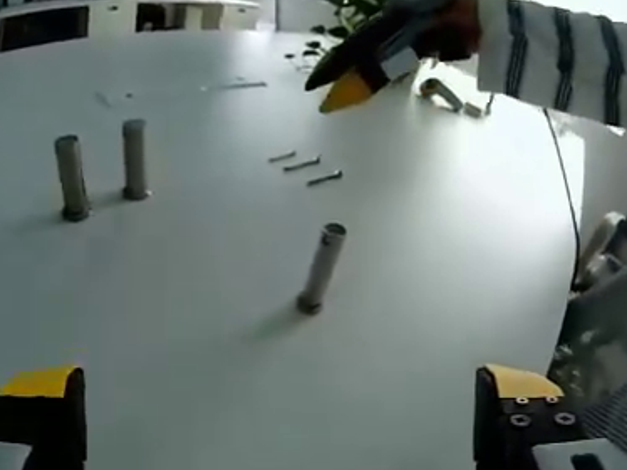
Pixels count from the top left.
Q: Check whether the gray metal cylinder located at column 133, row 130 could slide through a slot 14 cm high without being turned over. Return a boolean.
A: true
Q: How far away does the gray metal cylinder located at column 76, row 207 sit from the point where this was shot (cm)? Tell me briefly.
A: 24.6 cm.
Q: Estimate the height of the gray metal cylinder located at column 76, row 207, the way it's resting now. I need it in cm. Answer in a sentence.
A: It stands 6.5 cm high.
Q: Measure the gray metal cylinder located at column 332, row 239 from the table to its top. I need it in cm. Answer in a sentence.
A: It stands 6.4 cm high.
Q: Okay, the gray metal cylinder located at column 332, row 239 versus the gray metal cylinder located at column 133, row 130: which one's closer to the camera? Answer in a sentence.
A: That's the gray metal cylinder located at column 332, row 239.
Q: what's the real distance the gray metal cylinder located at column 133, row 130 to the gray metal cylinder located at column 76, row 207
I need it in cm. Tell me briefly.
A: 7.5 cm or so.
